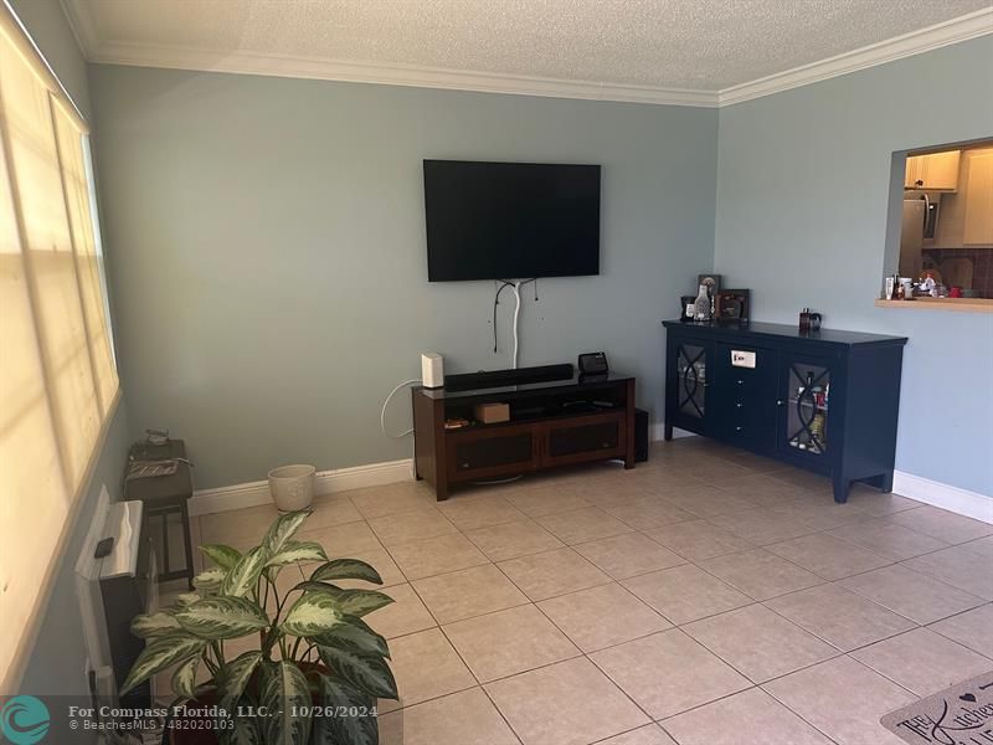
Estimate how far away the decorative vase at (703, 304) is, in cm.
464.5
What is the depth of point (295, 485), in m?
3.65
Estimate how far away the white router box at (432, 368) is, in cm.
393.6
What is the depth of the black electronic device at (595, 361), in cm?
437.1
